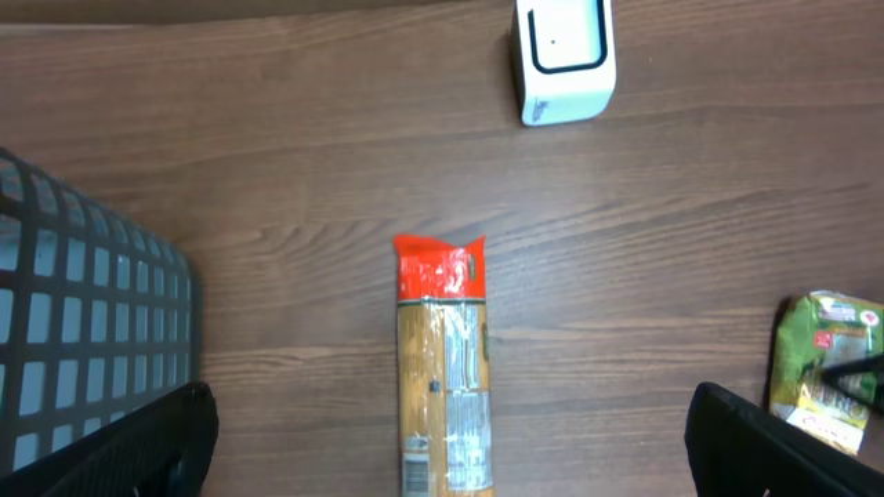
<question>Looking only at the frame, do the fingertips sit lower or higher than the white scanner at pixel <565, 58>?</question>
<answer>In the frame, the fingertips appear lower than the white scanner at pixel <565, 58>.</answer>
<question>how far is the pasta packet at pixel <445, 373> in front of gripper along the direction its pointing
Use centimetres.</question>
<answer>About 24.2 cm along the axis.</answer>
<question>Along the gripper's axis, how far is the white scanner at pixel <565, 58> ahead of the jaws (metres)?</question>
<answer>Still 0.396 m.</answer>
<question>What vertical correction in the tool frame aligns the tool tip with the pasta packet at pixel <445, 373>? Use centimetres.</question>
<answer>Move 20.4 cm down.</answer>
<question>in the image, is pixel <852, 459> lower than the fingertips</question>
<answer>Yes.</answer>
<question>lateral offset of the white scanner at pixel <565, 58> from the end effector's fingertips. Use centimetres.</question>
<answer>Approximately 11.5 cm right.</answer>
